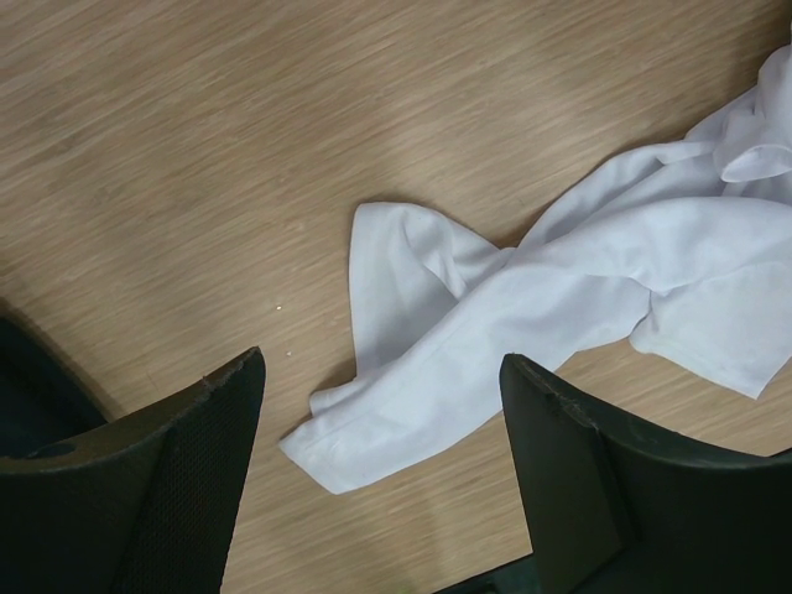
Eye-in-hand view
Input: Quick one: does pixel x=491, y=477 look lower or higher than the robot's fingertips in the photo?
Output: Lower.
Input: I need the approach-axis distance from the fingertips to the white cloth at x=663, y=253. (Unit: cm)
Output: 14.6 cm.
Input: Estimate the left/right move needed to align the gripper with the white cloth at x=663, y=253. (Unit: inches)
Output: 7.2 in right.
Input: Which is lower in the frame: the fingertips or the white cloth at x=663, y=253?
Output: The fingertips.
